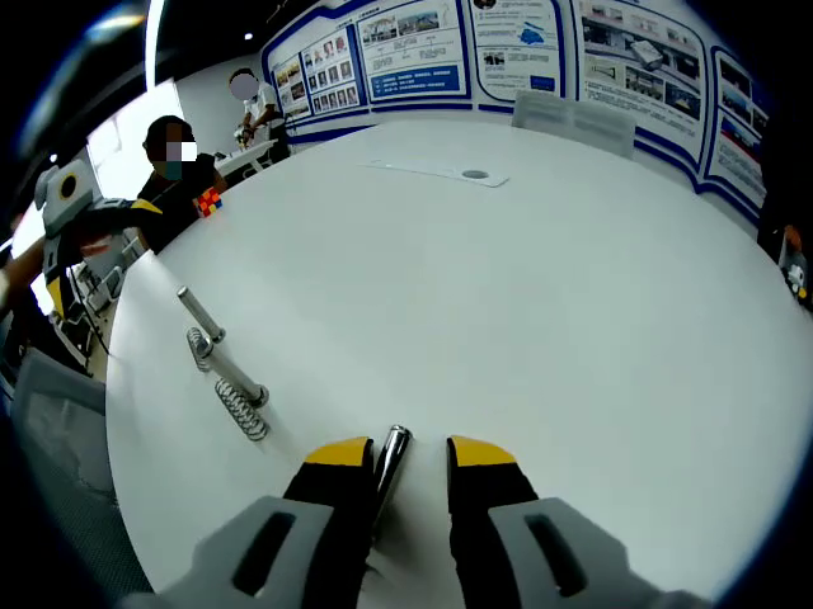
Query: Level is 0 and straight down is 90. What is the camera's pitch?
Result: Approx. 45 degrees
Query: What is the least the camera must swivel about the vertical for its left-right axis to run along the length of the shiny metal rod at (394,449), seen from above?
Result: Approx. 70 degrees
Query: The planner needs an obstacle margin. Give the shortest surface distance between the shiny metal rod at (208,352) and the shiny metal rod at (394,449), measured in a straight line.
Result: Approx. 8 cm
